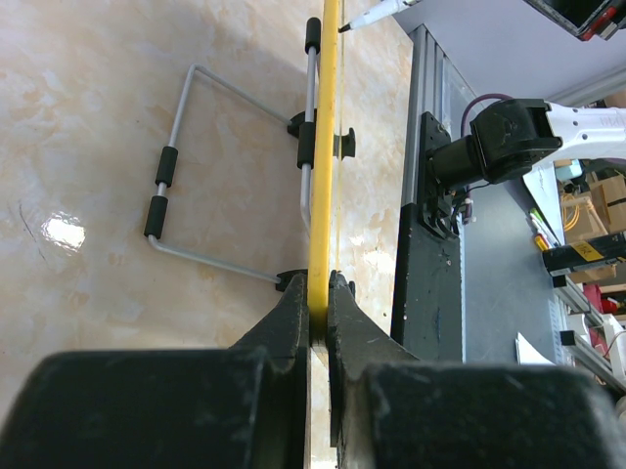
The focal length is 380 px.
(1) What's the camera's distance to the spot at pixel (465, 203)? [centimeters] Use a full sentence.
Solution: Seen from the camera, the spot at pixel (465, 203) lies at a depth of 58.1 cm.
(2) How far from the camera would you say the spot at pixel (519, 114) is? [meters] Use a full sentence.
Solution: From the lens, the spot at pixel (519, 114) is about 0.431 m away.
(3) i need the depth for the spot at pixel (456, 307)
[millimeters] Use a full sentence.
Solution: The spot at pixel (456, 307) is at a depth of 482 mm.
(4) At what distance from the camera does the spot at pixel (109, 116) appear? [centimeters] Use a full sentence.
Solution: The depth of the spot at pixel (109, 116) is 23.9 cm.
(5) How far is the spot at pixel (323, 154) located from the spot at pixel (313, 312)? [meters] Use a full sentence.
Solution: The spot at pixel (313, 312) lies at a distance from the spot at pixel (323, 154) of about 0.048 m.
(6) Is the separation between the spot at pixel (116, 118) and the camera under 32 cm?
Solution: Yes
